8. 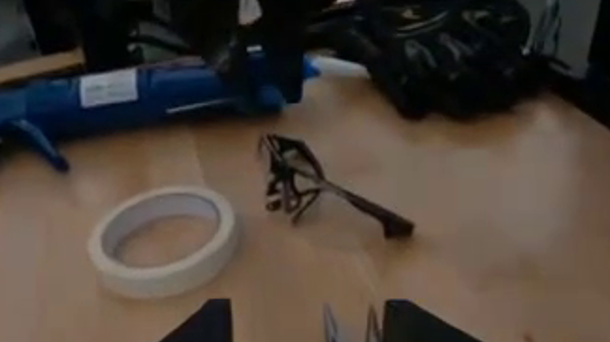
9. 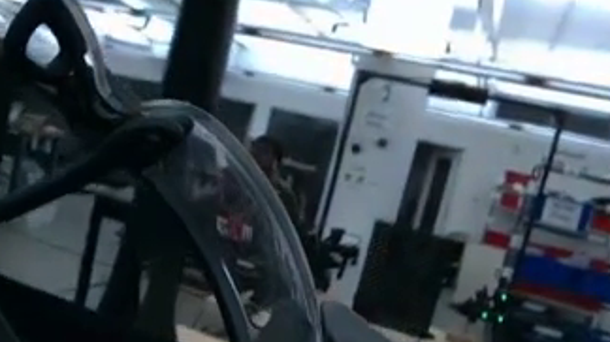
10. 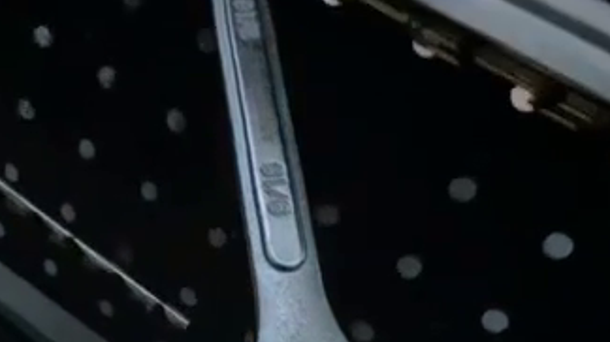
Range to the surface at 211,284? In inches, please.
9.3

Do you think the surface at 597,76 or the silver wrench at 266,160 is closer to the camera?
silver wrench at 266,160

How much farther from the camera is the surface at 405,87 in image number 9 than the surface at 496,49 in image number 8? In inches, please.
157.7

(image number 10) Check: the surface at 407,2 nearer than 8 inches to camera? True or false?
True

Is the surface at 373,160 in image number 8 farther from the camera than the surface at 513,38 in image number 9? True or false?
False

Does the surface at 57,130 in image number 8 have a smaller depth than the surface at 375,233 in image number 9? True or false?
True

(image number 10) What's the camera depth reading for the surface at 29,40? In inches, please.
9.2

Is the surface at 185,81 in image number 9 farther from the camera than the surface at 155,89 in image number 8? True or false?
True

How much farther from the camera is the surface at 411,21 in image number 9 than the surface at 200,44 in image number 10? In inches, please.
181.6

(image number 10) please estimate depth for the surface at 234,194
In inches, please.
8.7

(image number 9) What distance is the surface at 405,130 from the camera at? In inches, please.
178.1

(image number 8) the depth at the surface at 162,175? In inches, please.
19.5

